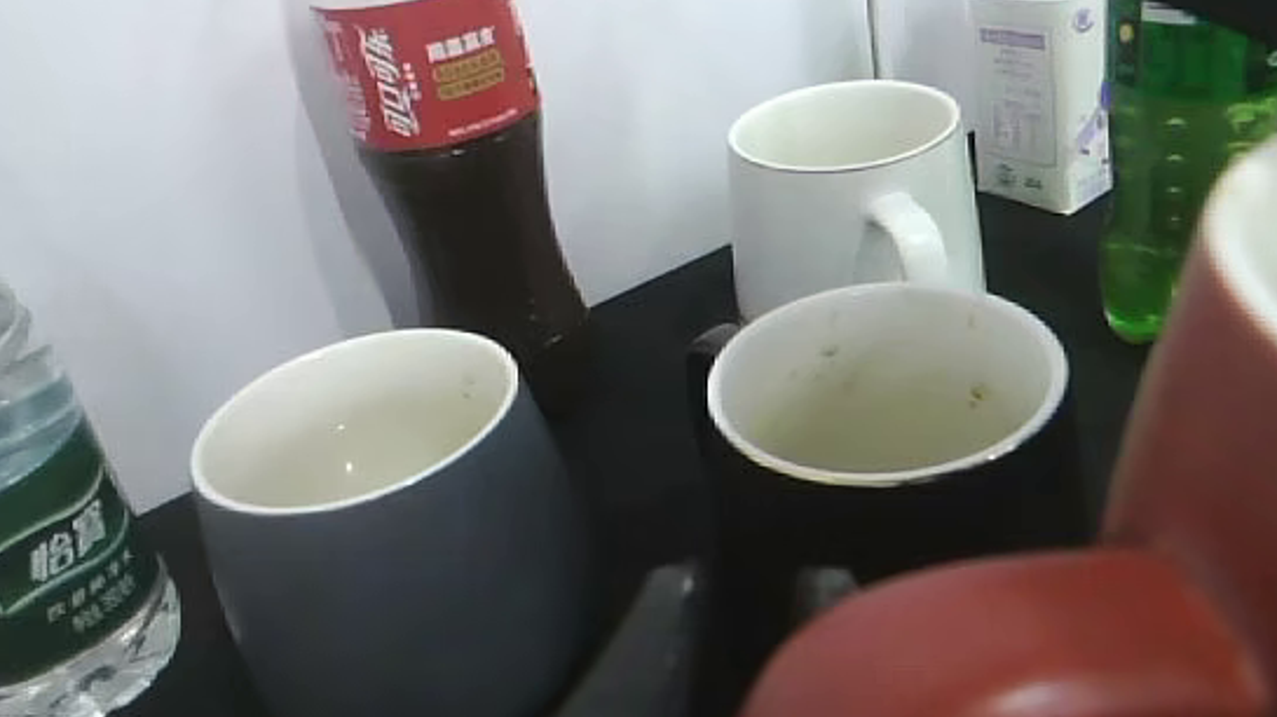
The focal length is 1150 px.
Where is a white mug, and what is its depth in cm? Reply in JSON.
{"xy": [851, 190], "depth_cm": 35.9}
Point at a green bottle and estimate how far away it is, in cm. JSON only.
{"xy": [1179, 148], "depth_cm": 35.7}
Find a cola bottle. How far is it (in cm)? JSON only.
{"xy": [441, 125], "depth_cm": 34.6}
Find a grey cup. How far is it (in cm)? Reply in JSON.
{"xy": [394, 535], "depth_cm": 25.0}
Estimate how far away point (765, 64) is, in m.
0.490
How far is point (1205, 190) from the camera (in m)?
0.360
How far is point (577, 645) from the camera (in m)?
0.293
